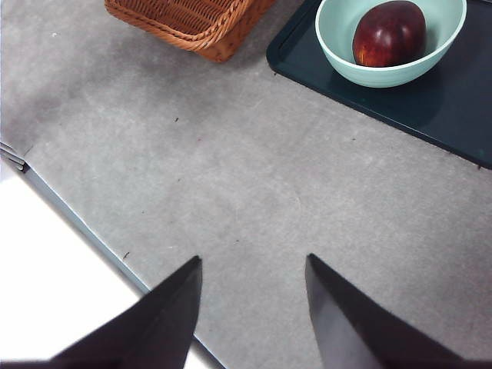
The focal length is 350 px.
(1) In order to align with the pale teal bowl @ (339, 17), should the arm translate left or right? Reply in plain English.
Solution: The pale teal bowl is positioned to the gripper's right.
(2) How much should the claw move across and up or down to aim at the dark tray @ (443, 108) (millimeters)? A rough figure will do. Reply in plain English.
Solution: Pointing the fingers straight at the dark tray calls for a shift of 168 mm right and 23 mm up.
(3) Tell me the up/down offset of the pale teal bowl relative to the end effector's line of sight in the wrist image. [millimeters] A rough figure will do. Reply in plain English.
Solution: Looking through the wrist camera, the vertical separation between the gripper's forward line and the pale teal bowl is 100 mm up.
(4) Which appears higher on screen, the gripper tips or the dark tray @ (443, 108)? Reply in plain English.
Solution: The dark tray @ (443, 108) is higher in the 2D image.
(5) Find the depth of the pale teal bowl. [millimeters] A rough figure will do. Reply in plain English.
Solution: Along the camera's viewing axis, the pale teal bowl is 335 mm out.
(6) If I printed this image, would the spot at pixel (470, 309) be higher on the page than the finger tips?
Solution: No.
